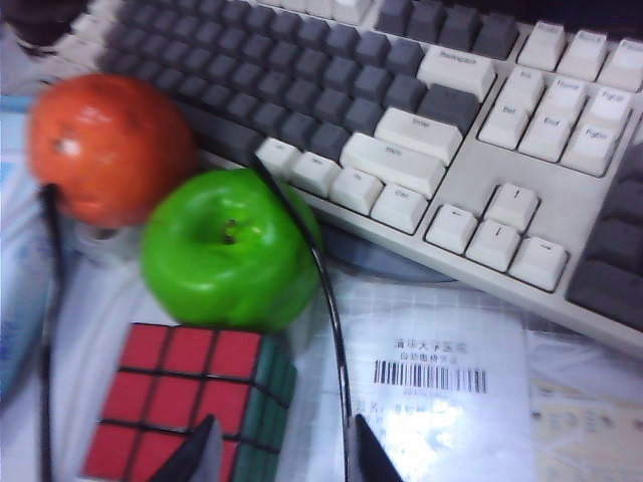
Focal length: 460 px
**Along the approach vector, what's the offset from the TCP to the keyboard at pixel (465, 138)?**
roughly 15.7 centimetres

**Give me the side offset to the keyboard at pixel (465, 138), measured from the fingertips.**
7.3 centimetres right

